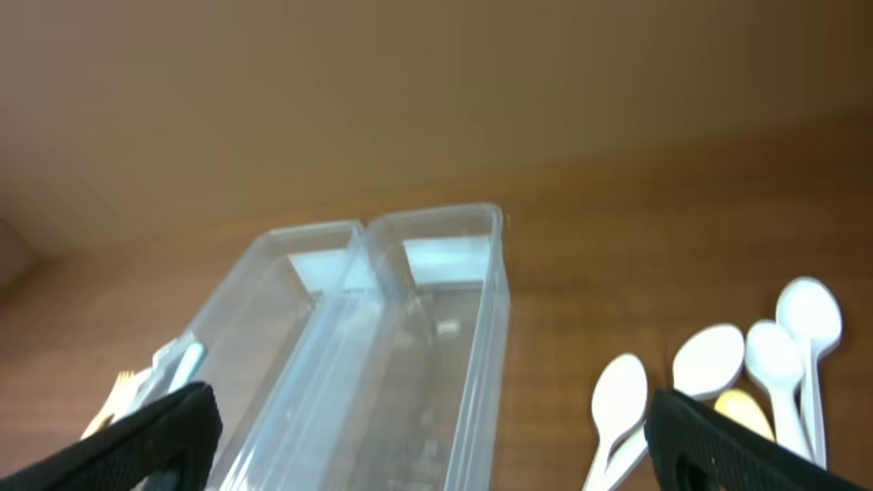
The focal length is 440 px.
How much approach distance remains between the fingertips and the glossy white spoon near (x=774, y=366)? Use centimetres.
Around 16.7 cm to go.
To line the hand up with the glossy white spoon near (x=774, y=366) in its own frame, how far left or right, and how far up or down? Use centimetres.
The gripper should go 23.2 cm right and 12.9 cm down.
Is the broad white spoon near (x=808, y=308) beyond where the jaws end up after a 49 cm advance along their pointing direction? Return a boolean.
false
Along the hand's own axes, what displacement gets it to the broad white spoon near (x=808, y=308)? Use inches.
In the gripper's frame, the offset from the fingertips to the broad white spoon near (x=808, y=308) is 10.8 in right, 4.2 in down and 8.0 in forward.
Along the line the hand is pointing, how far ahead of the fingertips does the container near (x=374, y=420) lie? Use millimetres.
204 mm along the approach axis.
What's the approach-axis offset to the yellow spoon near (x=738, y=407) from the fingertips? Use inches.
About 5.7 in, forward only.
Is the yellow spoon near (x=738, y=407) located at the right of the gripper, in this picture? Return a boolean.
true
